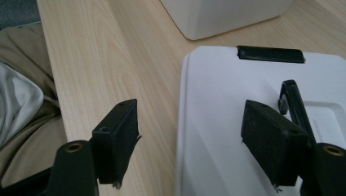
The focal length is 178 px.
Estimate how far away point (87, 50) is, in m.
0.210
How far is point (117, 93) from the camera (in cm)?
18.6
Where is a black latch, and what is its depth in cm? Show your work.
Location: (270, 55)
Opposite edges: (237, 52), (303, 57)
Apparent span = √((303 - 237)² + (57 - 52)²) = 66 px
Physical span ≈ 6.8 cm
Distance from the camera = focal length · physical span / apparent span = 178 · 6.8 / 66 = 18.3 cm
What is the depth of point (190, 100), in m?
0.156
